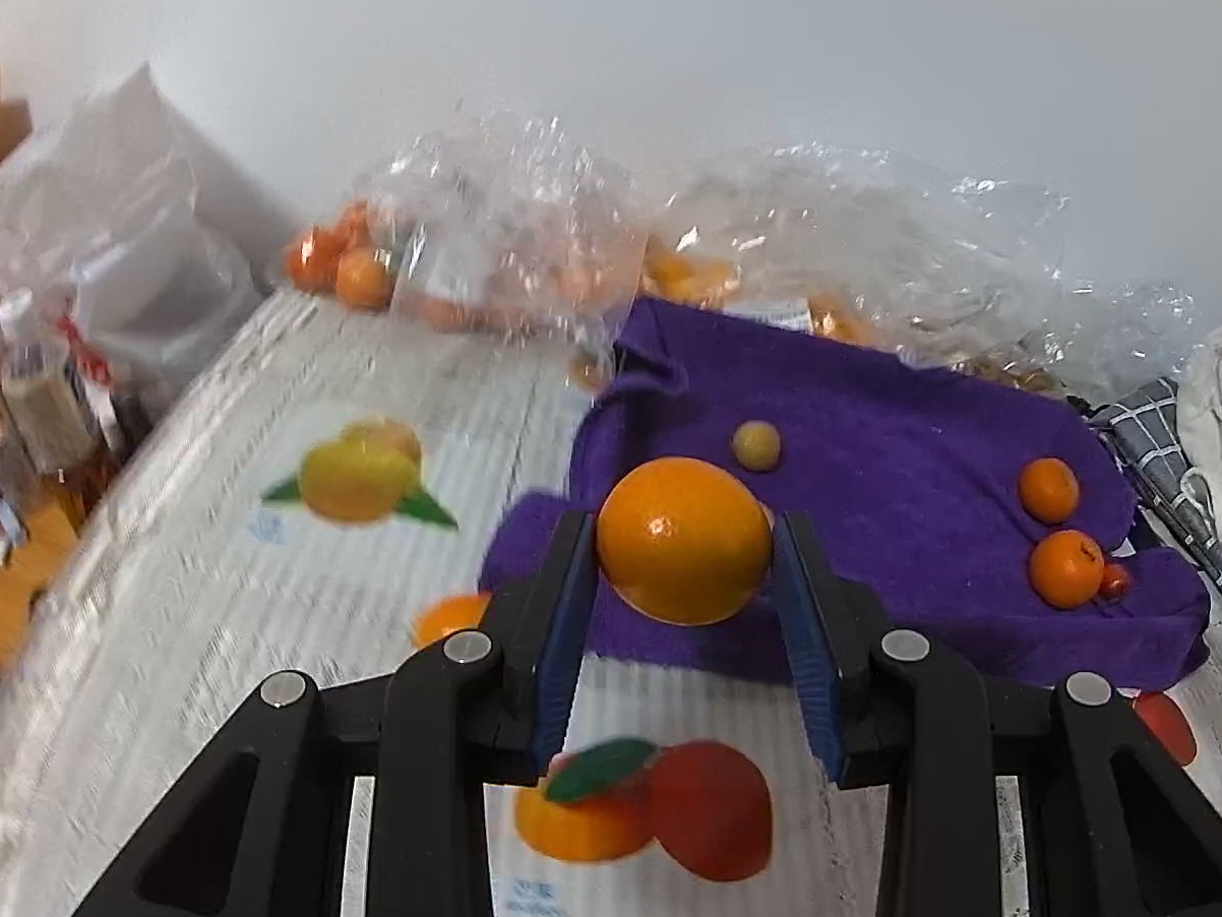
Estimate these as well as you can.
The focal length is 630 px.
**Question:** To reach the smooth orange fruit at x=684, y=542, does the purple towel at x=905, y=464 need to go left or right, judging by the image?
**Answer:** left

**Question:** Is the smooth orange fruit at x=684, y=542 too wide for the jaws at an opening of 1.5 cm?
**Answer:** Yep

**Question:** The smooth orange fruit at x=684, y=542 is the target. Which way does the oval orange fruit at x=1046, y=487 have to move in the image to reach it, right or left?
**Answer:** left

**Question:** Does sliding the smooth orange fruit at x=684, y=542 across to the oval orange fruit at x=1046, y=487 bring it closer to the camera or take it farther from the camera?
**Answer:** farther

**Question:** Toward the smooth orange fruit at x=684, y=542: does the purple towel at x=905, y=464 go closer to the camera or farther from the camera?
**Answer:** closer

